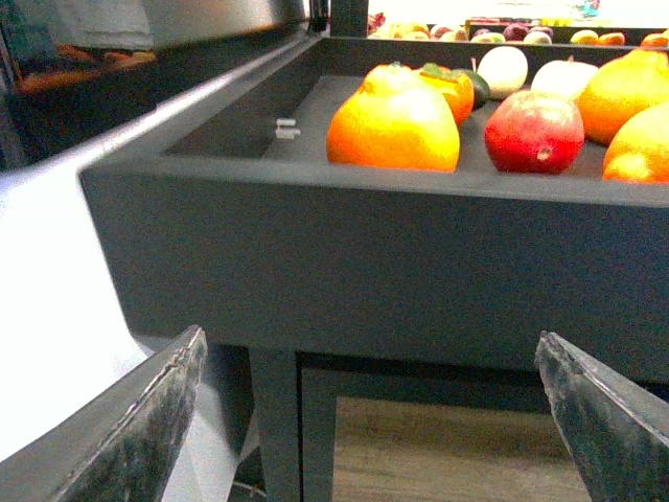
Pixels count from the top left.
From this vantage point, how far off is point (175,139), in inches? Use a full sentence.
From the lens, point (175,139) is about 8.1 in away.
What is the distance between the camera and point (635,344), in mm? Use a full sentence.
Measured from the camera, point (635,344) is 185 mm away.
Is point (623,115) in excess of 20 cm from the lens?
Yes
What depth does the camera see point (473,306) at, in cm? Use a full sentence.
The range from the camera to point (473,306) is 18.6 cm.
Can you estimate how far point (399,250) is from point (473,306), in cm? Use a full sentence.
Going straight from point (473,306) to point (399,250) covers 4.3 cm.
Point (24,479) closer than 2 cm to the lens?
No
